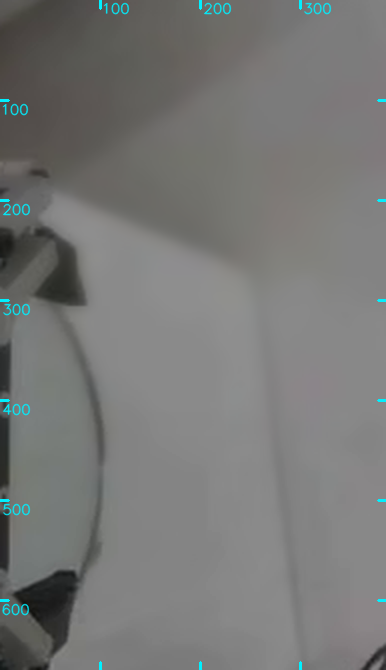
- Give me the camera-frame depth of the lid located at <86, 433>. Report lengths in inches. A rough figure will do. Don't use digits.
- seventeen inches
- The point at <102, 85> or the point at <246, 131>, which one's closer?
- the point at <246, 131>
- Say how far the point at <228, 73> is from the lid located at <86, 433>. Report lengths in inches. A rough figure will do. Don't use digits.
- nineteen inches
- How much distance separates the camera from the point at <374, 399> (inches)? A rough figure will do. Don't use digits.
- twenty-four inches
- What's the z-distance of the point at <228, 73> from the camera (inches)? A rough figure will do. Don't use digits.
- twenty-nine inches
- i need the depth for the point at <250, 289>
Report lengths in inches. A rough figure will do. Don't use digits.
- twenty-seven inches
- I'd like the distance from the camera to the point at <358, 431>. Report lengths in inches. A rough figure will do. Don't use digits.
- twenty-five inches
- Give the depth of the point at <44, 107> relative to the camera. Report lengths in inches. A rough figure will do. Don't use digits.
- thirty-five inches
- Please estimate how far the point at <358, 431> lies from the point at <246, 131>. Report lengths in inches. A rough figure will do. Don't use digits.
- thirteen inches
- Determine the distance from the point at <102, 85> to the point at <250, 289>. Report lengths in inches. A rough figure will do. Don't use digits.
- thirteen inches
